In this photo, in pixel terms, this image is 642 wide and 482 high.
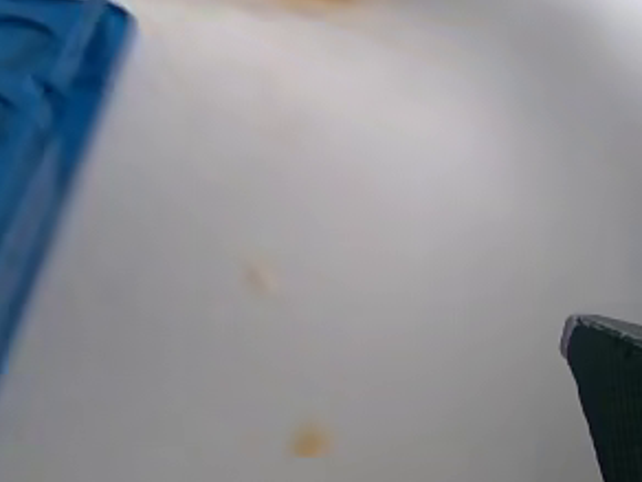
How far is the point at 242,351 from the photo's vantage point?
0.693ft

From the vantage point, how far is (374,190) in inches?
10.69

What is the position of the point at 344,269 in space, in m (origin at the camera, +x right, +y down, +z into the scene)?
(0.006, 0.008, 0.241)

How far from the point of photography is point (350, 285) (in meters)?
0.237

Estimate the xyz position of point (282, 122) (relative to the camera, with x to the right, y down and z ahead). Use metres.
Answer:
(-0.013, -0.039, 0.289)

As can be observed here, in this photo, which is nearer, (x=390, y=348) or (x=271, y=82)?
(x=390, y=348)

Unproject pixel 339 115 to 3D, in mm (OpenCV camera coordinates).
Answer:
(6, -42, 299)

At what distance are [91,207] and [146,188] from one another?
0.060ft

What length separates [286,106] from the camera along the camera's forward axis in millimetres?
297

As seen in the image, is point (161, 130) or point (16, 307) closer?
point (16, 307)

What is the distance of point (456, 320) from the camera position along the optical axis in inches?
9.25

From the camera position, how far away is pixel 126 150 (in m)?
0.261

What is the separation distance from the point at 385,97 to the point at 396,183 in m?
0.050

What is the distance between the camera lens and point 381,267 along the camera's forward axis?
0.245 meters

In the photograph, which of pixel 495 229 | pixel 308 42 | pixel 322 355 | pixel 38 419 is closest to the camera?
pixel 38 419

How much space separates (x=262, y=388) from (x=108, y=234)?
0.209 feet

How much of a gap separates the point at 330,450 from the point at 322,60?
0.173 m

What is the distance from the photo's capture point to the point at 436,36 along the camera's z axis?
35.6 centimetres

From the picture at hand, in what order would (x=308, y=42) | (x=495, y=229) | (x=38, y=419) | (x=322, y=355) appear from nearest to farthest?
(x=38, y=419) < (x=322, y=355) < (x=495, y=229) < (x=308, y=42)

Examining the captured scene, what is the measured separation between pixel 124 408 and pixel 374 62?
187mm

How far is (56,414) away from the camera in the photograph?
18.4 centimetres

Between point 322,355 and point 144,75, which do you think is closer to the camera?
point 322,355

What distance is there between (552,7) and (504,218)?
16.3cm
